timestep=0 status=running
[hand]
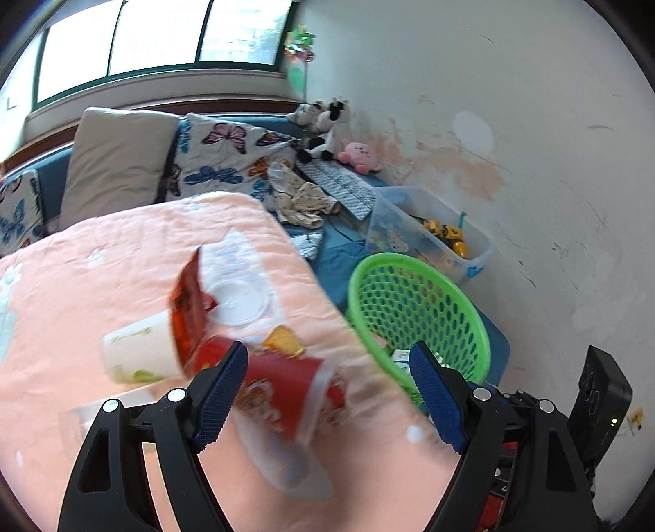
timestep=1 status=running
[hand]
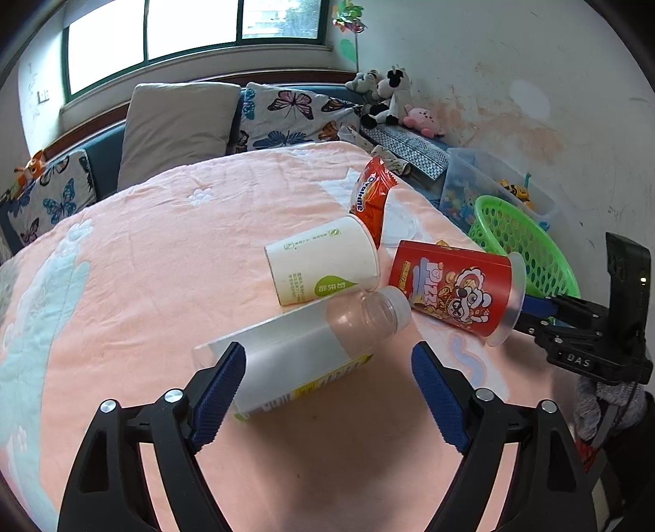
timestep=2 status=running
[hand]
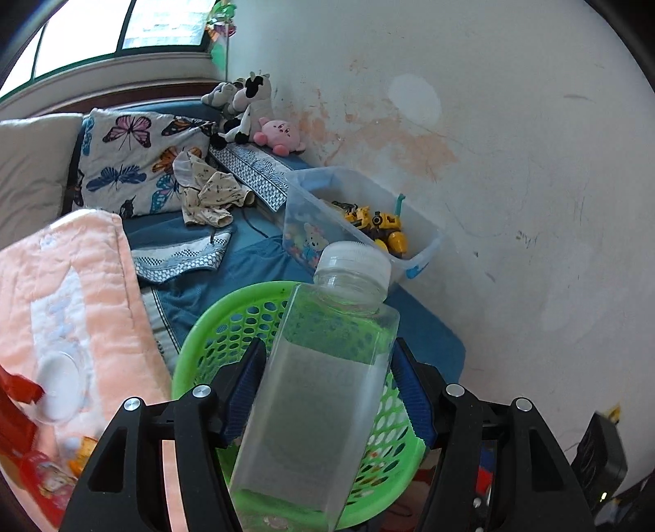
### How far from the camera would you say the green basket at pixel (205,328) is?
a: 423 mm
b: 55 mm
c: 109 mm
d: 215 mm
d

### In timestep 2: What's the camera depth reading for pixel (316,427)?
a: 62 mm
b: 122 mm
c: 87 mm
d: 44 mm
c

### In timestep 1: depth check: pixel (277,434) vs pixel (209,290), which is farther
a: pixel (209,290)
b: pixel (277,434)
a

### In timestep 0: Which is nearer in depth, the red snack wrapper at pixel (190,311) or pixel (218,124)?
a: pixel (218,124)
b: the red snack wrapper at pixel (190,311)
b

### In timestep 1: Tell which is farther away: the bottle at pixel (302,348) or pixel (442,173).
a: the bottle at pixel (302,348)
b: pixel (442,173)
b

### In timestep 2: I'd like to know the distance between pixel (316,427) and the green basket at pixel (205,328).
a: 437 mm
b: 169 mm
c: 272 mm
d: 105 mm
b

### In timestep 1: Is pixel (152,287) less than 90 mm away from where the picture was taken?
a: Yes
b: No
b

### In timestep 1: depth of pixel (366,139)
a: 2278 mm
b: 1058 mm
b

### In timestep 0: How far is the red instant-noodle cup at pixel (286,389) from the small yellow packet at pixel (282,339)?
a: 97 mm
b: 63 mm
a

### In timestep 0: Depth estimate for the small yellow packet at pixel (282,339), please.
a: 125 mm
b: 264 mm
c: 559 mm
b

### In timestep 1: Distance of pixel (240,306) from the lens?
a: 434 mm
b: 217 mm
b

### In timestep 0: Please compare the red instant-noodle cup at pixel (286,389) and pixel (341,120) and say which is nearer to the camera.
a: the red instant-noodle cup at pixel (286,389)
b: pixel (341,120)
a

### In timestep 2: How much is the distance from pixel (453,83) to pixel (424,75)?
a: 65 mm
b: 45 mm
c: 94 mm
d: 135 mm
c

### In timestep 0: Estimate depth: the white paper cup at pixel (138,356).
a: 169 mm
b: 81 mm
a

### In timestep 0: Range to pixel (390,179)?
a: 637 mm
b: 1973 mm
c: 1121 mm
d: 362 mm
c

